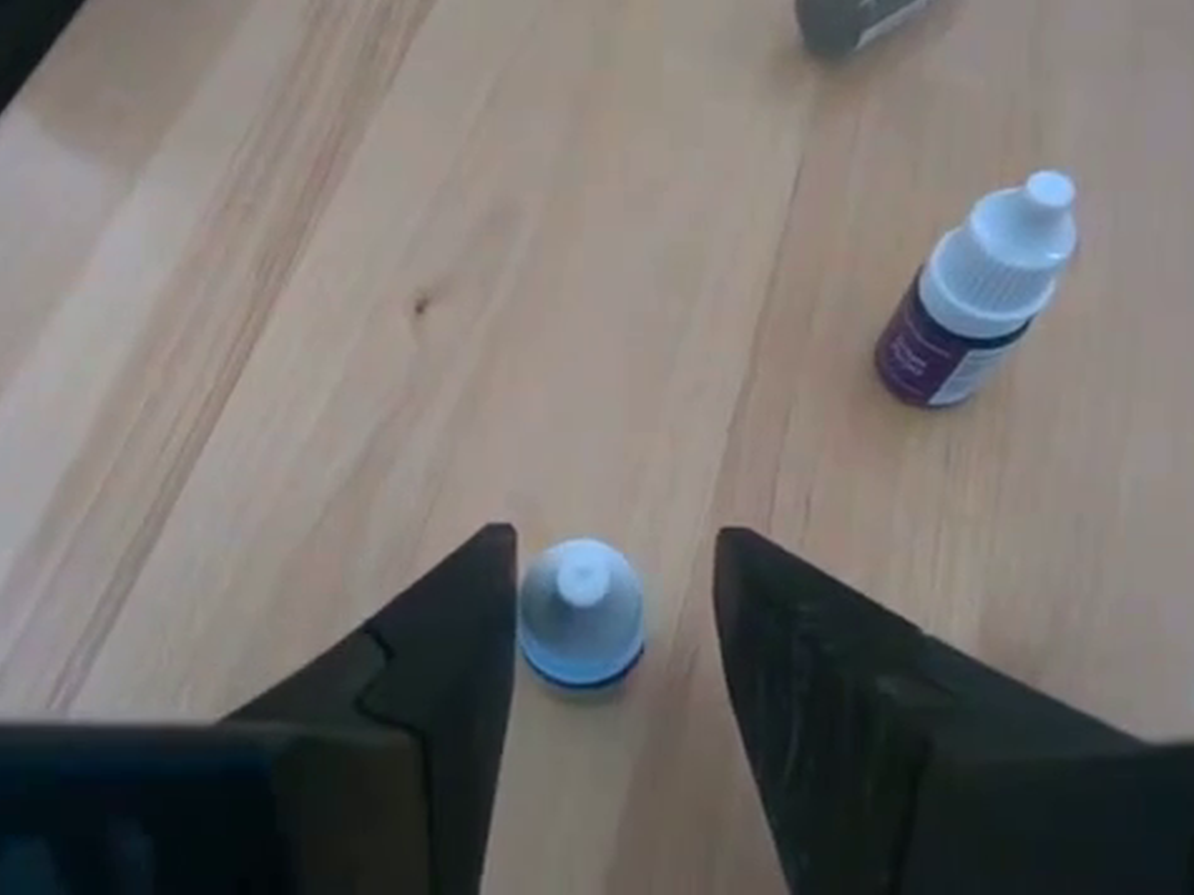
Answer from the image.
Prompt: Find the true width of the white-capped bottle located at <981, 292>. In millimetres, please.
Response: About 17 mm

